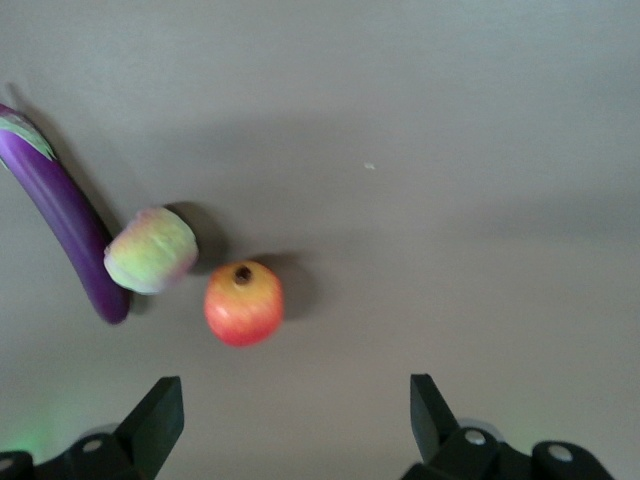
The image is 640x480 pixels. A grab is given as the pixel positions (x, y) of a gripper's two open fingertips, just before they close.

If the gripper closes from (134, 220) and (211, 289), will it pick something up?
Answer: No

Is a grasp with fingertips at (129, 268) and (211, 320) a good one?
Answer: No

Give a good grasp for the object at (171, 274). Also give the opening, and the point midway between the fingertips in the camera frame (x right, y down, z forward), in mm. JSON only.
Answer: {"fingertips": [[107, 230], [196, 275]], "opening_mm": 88, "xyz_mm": [-152, 10, 345]}

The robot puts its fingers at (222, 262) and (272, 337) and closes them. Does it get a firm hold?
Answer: Yes

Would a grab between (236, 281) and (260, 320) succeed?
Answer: No

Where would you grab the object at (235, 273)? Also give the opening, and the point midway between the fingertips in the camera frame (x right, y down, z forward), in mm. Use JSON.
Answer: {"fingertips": [[205, 274], [284, 328]], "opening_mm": 88, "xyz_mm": [-70, 55, 353]}

